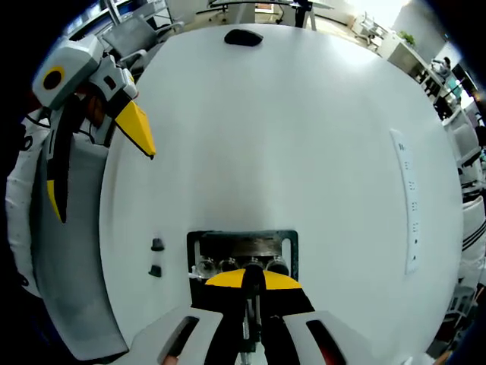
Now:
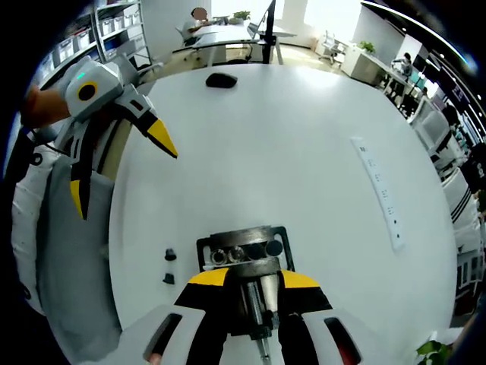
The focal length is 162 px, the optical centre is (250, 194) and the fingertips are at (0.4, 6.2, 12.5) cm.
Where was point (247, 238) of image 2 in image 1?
[247, 249]
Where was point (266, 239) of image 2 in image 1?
[271, 254]
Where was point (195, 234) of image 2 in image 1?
[188, 226]
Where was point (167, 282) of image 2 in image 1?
[153, 274]
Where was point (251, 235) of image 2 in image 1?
[254, 246]
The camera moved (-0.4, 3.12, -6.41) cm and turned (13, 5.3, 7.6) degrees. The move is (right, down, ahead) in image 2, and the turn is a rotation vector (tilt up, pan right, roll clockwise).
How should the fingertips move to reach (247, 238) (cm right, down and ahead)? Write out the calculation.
Same point in image 1: (247, 249)
Lens distortion: small
Corrected for the turn = (247, 249) rotated by (-13, -5.3, -7.6) degrees = (242, 295)
Shift in y = 295 − 238 = 57 px
Pixels from centre = 295 − 194 = 101 px
Depth = (focal length × move down − pixels from centre × move ahead) ÷ shift = (162 × 3.12 − 101 × (-6.41)) ÷ 57 = (505.44 − (-647.41)) ÷ 57 = 1152.85 ÷ 57 = 20.2 cm
Right of the camera = (x − centre x) × depth ÷ focal length = (247 − 250) × 20.2 ÷ 162 = -0.4 cm
Down from the camera = (y − centre y) × depth ÷ focal length = (238 − 194) × 20.2 ÷ 162 = 5.5 cm
Offset = (right, down, depth) − fingertips = (-0.4, 5.5, 20.2) − (0.4, 6.2, 12.5) = (-0.8, -0.7, 7.7) cm
Would the fingertips close on that exact spot? no
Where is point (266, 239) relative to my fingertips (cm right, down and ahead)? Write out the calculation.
Same point in image 1: (271, 254)
Lens distortion: small
Corrected for the turn = (271, 254) rotated by (-13, -5.3, -7.6) degrees = (269, 297)
Shift in y = 297 − 239 = 58 px
Pixels from centre = 297 − 194 = 103 px
Depth = (focal length × move down − pixels from centre × move ahead) ÷ shift = (162 × 3.12 − 103 × (-6.41)) ÷ 58 = (505.44 − (-660.23)) ÷ 58 = 1165.67 ÷ 58 = 20.1 cm
Right of the camera ≈ 2.0 cm
Down from the camera ≈ 5.8 cm
Offset = (right, down, depth) − fingertips = (2.0, 5.8, 20.1) − (0.4, 6.2, 12.5) = (1.6, -0.4, 7.6) cm
Would the fingertips close on that exact spot? no
